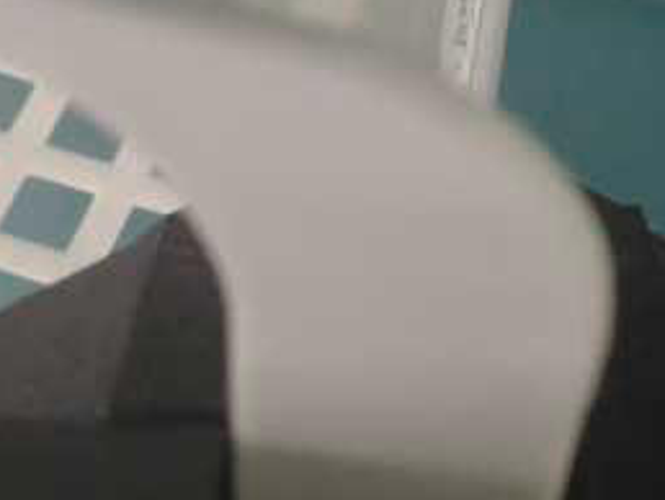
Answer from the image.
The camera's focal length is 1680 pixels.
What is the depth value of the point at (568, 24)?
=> 12.0 inches
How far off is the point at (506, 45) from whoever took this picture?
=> 12.2 inches
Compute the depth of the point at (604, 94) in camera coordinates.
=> 12.3 inches
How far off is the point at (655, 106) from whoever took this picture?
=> 12.2 inches
